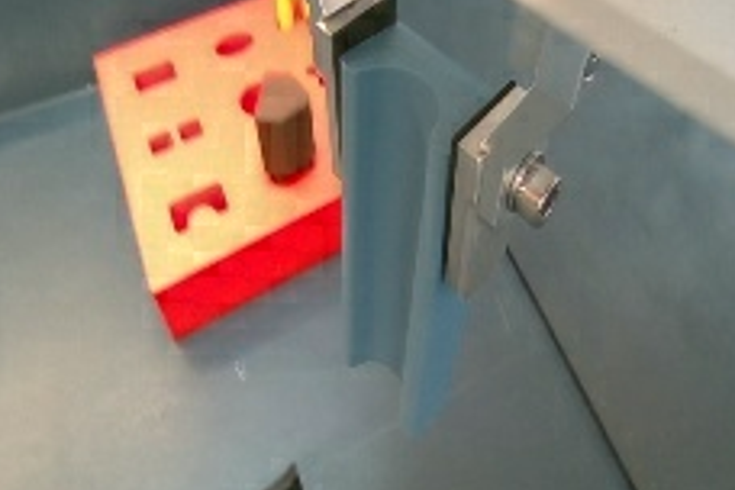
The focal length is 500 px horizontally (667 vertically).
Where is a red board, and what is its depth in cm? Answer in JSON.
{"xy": [214, 233], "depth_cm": 37.0}
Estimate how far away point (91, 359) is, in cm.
37.8
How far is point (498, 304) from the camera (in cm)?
40.9
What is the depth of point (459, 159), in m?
0.111
